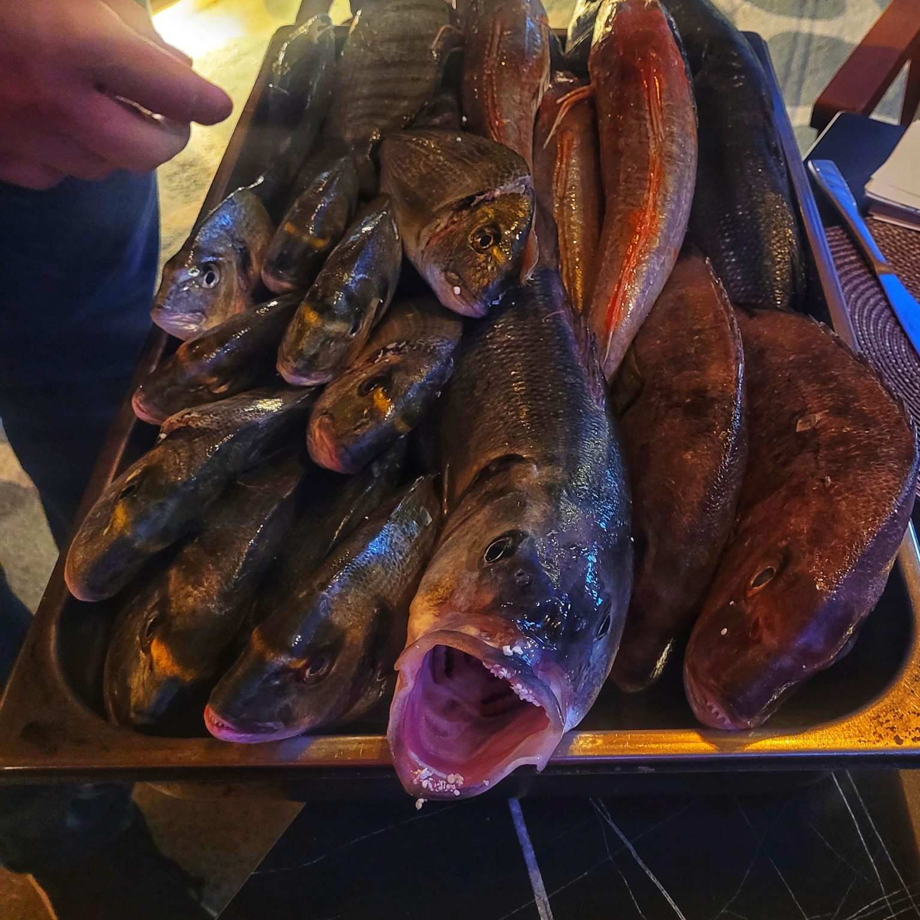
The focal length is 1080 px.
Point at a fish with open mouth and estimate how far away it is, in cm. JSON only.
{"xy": [518, 557], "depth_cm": 42.5}
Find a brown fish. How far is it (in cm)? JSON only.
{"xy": [678, 461], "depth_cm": 50.3}
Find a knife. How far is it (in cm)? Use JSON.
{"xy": [887, 277], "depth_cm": 71.9}
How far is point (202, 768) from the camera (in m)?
0.43
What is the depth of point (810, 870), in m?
0.48
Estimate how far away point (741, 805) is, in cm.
49.2
